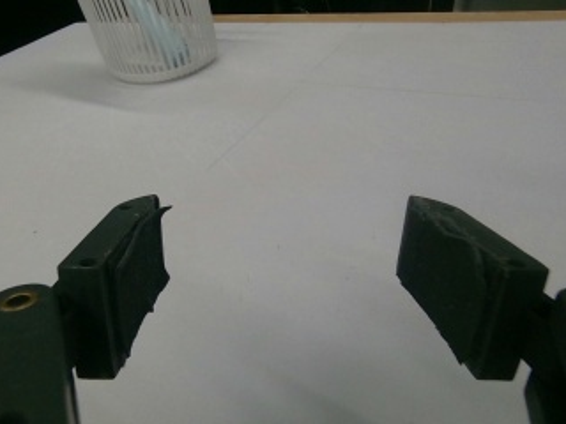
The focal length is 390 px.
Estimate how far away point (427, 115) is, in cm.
25.6
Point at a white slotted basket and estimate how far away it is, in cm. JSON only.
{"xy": [152, 34], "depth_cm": 34.4}
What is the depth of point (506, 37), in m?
0.326
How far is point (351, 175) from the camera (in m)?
0.222
